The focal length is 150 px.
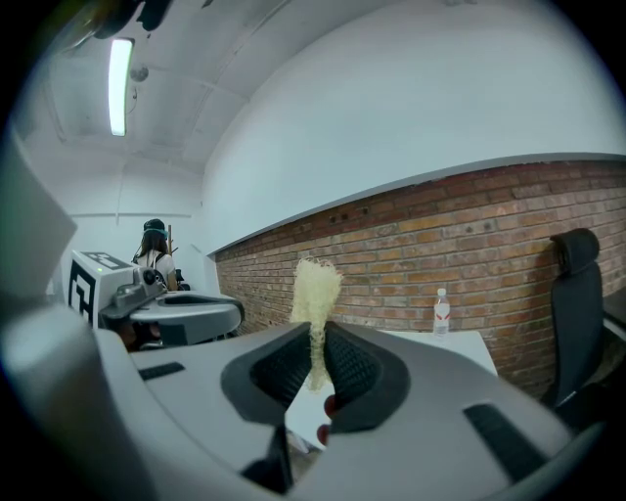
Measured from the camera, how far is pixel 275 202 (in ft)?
3.018

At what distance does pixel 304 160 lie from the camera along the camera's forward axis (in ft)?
2.481

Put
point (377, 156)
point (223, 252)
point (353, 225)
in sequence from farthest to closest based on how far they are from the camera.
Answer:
point (223, 252) → point (353, 225) → point (377, 156)

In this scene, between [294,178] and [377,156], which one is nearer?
[377,156]

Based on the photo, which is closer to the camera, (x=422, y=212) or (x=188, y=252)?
(x=422, y=212)

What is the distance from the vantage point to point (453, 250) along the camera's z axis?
0.502 m

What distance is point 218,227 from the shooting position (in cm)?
162.2

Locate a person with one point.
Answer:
(155,252)

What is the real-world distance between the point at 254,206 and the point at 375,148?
920 mm

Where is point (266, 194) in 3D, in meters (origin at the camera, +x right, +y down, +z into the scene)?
(-0.367, -0.412, 0.974)

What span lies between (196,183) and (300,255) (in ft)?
8.747

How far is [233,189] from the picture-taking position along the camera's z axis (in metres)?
1.325

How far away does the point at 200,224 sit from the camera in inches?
83.47

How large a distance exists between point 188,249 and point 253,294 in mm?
1614

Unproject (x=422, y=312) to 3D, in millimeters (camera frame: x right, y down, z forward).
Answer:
(489, 285, 584)

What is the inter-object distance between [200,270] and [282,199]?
2.185 m

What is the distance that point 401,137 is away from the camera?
1.519 feet

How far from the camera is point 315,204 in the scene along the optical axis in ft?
2.399
